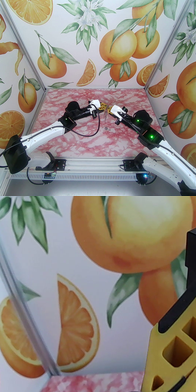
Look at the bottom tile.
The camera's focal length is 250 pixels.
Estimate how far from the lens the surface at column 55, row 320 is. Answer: Its depth is about 0.783 m.
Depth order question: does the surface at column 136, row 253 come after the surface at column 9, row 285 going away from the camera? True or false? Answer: false
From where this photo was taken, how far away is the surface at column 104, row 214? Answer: It's roughly 0.604 m from the lens.
